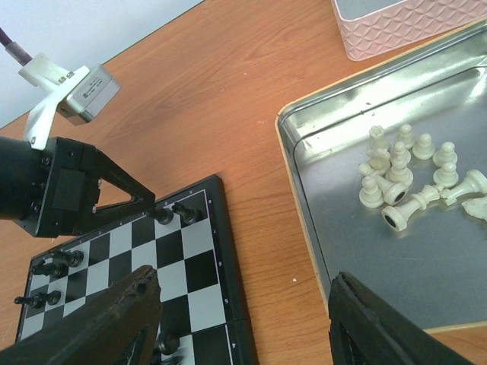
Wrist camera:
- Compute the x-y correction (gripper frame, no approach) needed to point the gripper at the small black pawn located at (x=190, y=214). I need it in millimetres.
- left by 54mm, down by 87mm
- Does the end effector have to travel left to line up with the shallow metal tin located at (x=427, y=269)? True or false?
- false
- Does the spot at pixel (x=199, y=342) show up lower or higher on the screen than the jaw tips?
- lower
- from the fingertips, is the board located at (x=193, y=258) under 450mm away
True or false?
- true
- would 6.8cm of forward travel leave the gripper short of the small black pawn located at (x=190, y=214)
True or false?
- true
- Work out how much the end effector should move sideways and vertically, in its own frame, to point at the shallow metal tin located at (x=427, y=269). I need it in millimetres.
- right by 125mm, down by 76mm
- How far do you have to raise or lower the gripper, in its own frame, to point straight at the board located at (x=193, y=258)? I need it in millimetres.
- down by 117mm
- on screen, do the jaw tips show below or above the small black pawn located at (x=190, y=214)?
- below
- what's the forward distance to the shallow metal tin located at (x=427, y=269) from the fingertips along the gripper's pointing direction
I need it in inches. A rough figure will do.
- about 3in
